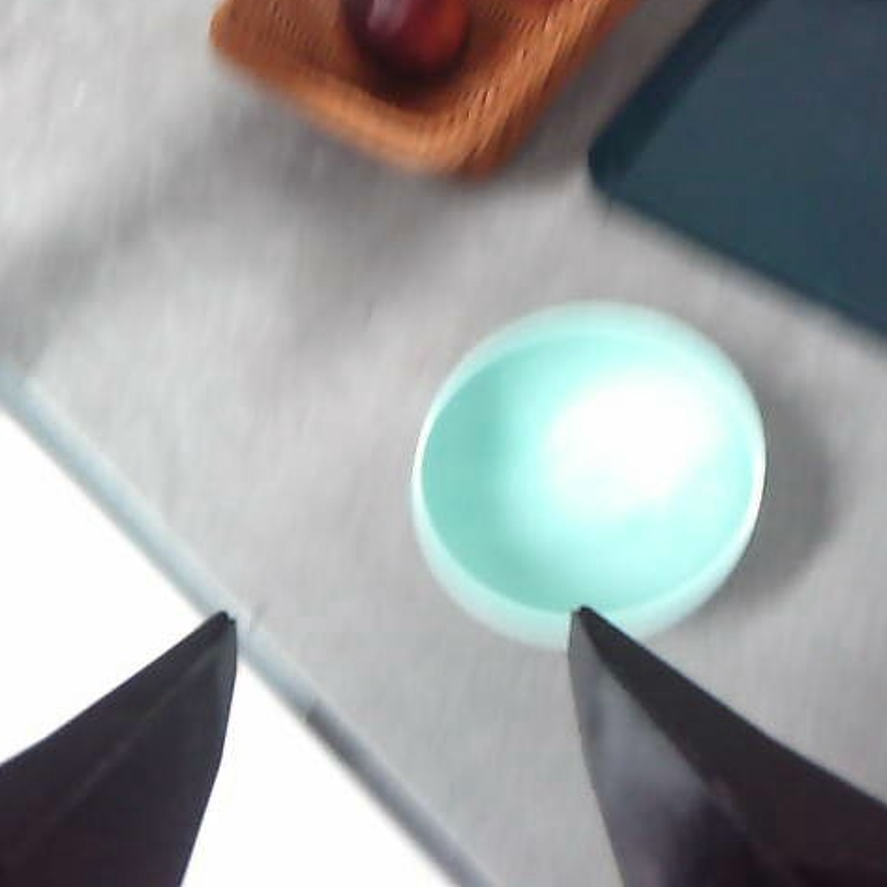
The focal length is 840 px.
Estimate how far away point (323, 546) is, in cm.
38.2
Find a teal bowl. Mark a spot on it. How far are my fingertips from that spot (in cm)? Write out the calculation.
Where the fingertips would meet: pixel (407, 637), depth ~ 12.3 cm
Teal bowl: pixel (587, 473), depth ~ 35.0 cm
Ahead = object depth - fingertip depth = 35.0 - 12.3 = 22.7 cm
Right of the fingertips ~ 7.6 cm
Down from the fingertips ~ -1.3 cm
Total distance = sqrt(ahead**2 + right**2 + down**2) = sqrt(22.7**2 + 7.6**2 + (-1.3)**2) = 24.0 cm
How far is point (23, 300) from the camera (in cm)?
51.4
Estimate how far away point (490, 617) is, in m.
0.344
